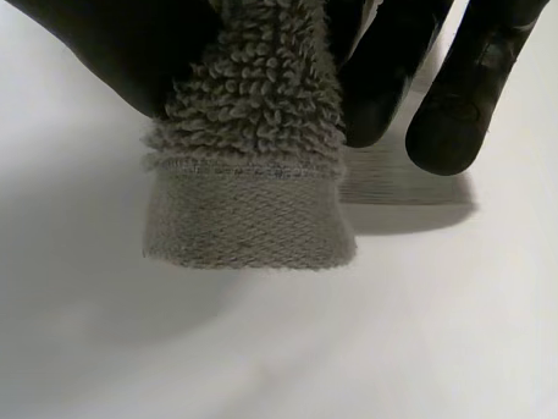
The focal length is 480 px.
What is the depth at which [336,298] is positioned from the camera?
0.26m

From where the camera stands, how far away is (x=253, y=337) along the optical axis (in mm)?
231

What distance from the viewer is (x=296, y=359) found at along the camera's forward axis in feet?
0.79

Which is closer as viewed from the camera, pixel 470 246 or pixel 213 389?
pixel 213 389

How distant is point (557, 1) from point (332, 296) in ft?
1.47

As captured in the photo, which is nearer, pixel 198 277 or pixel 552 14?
pixel 198 277

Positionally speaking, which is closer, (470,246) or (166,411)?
(166,411)

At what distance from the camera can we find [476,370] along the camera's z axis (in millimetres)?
308

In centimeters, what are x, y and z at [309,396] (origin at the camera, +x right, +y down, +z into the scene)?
(1.5, 9.1, 24.2)

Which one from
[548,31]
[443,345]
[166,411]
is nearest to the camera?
[166,411]

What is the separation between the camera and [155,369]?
0.679 ft

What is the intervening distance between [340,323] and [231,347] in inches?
2.50

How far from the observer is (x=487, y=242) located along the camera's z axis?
0.34 meters

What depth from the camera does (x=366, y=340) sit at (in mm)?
266

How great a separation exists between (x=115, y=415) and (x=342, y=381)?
113 millimetres

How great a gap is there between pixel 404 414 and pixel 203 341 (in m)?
0.13

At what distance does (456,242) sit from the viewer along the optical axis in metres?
0.32

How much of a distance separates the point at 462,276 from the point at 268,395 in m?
0.16

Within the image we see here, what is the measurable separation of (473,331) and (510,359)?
42mm

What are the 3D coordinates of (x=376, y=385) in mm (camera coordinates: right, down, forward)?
(53, 94, 264)

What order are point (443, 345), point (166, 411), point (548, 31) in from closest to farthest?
1. point (166, 411)
2. point (443, 345)
3. point (548, 31)

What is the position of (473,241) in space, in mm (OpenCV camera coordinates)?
(134, 22, 330)

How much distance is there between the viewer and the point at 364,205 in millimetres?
284
